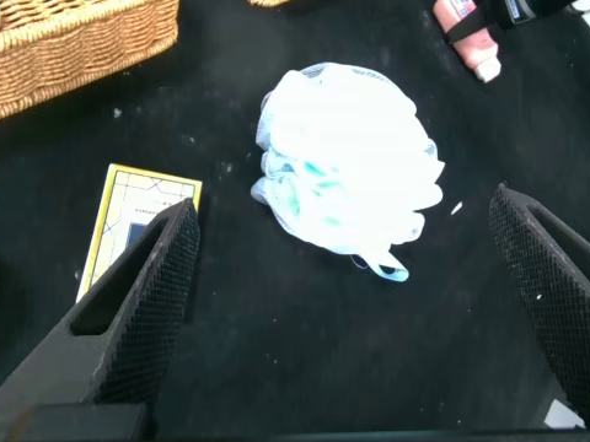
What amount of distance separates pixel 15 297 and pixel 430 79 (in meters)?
0.434

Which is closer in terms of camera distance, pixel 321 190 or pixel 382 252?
pixel 321 190

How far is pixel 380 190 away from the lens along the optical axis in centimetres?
26.7

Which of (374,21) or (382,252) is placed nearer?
(382,252)

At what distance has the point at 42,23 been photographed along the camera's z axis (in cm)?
23.3

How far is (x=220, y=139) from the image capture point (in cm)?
32.8

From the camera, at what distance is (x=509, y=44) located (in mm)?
523

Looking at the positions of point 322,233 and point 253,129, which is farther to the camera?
point 253,129

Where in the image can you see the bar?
[137,227]

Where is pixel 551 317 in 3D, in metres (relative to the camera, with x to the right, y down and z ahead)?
(0.060, 0.023, 0.090)

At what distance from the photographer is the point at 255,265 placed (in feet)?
1.007

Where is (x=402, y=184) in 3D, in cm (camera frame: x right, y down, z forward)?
(7.5, -2.5, 27.4)

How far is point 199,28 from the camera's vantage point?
0.350 meters

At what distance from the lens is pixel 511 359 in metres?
0.366

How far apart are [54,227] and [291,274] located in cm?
16.7

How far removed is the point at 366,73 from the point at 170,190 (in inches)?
6.63

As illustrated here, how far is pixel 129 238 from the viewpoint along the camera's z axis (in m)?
0.265

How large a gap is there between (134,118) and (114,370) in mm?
271
